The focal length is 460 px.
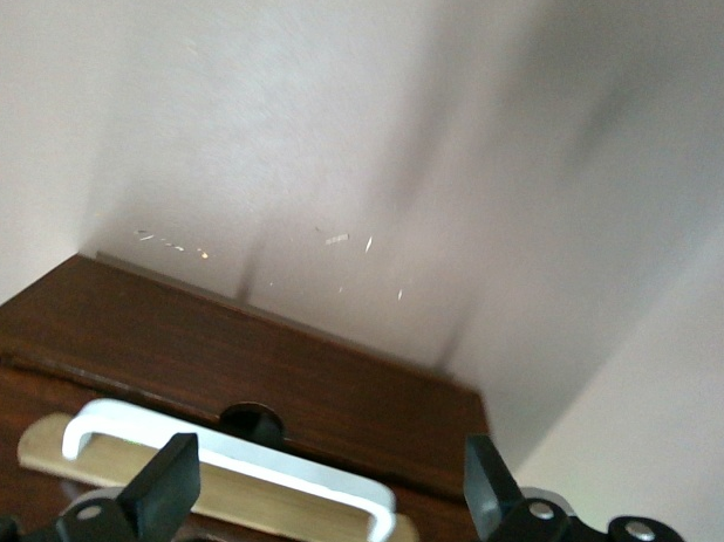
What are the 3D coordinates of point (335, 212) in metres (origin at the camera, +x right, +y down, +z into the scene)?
(-0.018, -0.041, 0.317)

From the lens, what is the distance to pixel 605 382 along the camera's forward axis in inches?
14.70

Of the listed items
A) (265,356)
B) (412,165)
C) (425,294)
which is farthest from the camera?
(425,294)

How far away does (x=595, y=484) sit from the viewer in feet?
1.42

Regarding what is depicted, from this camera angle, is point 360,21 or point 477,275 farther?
point 477,275

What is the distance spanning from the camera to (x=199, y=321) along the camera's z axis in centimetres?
32.7

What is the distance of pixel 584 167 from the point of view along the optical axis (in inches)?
11.51

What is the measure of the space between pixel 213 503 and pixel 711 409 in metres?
0.40

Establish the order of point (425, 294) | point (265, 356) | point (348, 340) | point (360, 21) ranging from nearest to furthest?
1. point (360, 21)
2. point (265, 356)
3. point (425, 294)
4. point (348, 340)

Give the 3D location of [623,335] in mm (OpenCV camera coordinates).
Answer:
(204, 50, 351)

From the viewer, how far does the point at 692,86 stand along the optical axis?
26.6cm

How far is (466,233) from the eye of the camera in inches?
12.55

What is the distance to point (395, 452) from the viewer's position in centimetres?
28.4

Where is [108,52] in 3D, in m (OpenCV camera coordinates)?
(-0.155, -0.134, 0.276)

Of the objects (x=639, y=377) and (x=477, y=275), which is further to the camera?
(x=639, y=377)

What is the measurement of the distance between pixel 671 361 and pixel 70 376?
424 millimetres

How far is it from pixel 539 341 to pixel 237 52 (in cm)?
29.8

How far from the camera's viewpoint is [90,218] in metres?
0.33

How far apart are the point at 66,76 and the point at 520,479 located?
494 mm

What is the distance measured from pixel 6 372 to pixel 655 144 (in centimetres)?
40.0

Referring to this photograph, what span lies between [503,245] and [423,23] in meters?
0.15

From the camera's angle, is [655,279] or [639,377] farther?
[639,377]

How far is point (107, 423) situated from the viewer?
21.0cm
